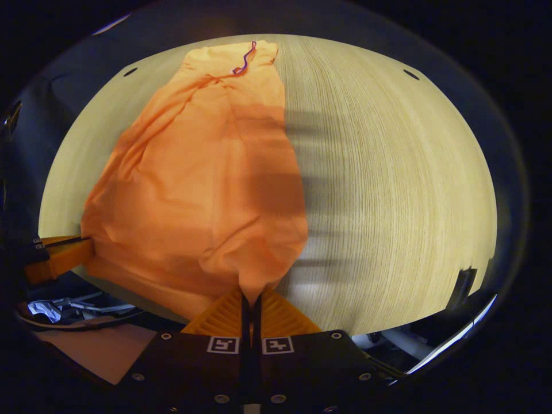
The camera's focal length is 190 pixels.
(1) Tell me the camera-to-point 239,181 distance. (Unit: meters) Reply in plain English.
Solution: Depth: 0.167 m.
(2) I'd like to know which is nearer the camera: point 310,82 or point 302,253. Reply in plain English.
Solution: It looks like point 302,253 is nearer.
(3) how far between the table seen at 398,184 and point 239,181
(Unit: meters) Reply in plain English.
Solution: It comes to 0.179 m.
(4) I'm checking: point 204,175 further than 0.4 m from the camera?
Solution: No.
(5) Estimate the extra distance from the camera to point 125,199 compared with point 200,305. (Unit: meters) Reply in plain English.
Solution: Around 0.028 m, I think.
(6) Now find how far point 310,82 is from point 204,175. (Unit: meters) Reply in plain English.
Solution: They're about 0.235 m apart.
